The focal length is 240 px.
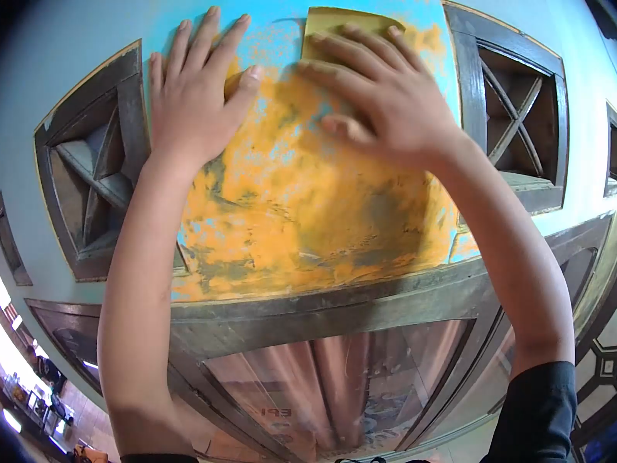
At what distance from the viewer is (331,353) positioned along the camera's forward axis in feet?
2.20

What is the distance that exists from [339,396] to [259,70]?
3.476ft

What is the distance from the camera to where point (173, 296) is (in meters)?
0.30

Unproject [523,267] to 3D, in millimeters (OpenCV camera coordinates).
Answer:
(198, 33, 149)

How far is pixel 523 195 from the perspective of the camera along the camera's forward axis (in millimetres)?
258

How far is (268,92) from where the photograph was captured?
199 millimetres

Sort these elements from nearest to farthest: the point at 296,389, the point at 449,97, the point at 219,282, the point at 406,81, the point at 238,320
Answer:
1. the point at 406,81
2. the point at 449,97
3. the point at 219,282
4. the point at 238,320
5. the point at 296,389

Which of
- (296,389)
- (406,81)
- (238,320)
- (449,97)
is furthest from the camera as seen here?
(296,389)

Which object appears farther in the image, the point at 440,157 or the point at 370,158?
the point at 370,158

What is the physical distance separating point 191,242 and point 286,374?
633 mm

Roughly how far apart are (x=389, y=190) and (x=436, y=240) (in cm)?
10.0

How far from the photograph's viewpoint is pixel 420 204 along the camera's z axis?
0.835 feet

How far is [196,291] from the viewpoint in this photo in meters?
0.29

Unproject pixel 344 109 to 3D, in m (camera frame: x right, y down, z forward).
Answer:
(0.034, -0.121, 0.211)

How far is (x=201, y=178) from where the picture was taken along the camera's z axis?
233 mm

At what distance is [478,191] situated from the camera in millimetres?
170

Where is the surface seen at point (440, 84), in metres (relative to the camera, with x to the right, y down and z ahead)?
(0.143, -0.163, 0.193)

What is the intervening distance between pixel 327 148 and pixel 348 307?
0.22 meters

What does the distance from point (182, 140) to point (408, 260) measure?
0.943ft

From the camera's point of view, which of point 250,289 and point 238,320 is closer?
point 250,289

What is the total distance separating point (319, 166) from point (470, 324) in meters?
0.45

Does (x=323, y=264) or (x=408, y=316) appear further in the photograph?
(x=408, y=316)

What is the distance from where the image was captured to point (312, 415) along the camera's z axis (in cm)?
89.6
